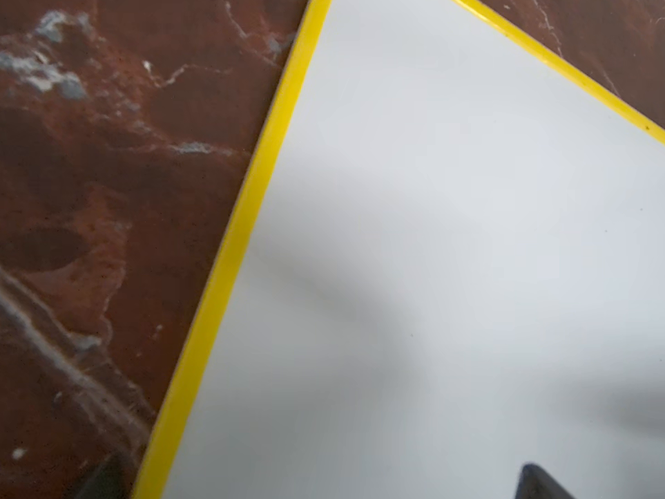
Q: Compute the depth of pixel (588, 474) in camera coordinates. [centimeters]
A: About 17.6 cm.
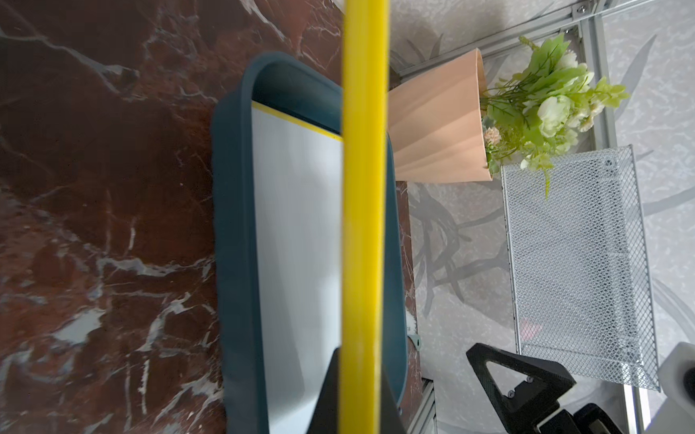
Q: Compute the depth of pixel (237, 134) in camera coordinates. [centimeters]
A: About 17.7 cm.
